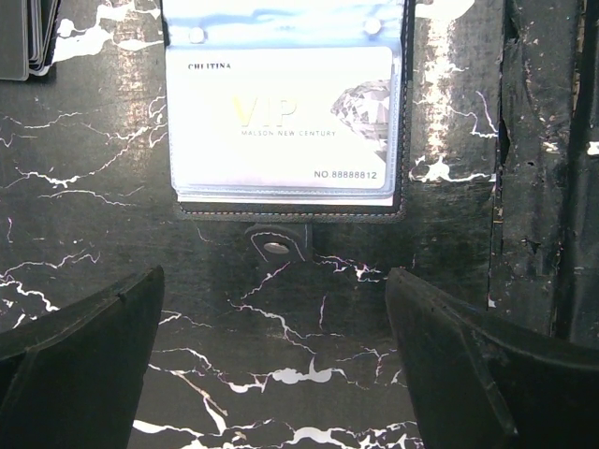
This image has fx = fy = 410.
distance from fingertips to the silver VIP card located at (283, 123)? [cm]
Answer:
6.2 cm.
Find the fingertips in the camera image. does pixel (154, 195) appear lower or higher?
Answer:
Higher.
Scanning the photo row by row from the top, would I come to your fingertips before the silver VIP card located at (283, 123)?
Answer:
No.
